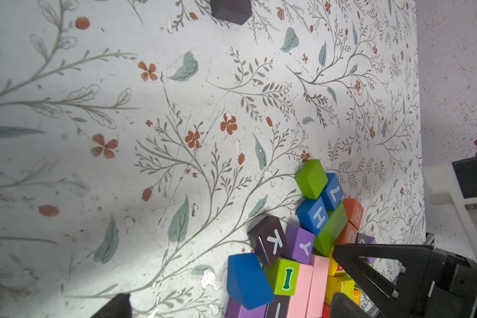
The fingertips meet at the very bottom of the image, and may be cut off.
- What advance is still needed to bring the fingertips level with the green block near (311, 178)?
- Close to 14 cm.
